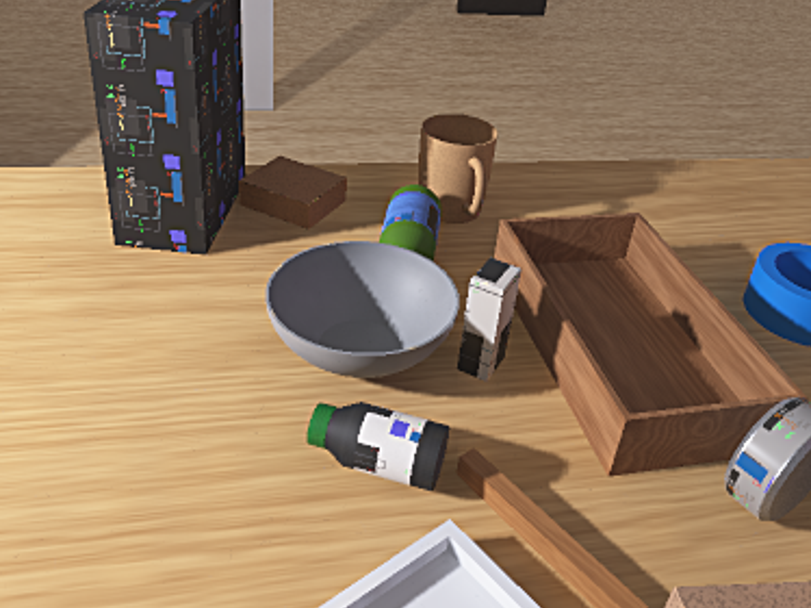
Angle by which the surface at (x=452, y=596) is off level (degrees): 0°
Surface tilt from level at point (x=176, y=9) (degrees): 0°
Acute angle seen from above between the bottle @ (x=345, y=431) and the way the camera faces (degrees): 77°
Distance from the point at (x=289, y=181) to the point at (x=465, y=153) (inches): 7.4 inches
